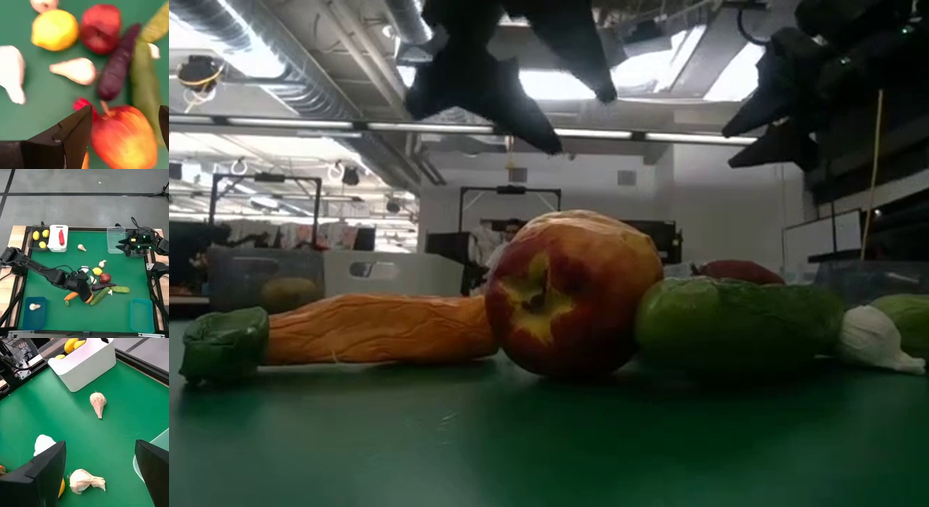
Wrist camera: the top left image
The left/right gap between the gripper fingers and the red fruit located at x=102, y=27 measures two centimetres left.
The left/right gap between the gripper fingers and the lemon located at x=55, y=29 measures eight centimetres left.
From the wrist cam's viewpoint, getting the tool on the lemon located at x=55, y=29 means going up.
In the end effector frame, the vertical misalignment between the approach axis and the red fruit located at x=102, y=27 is six centimetres up.
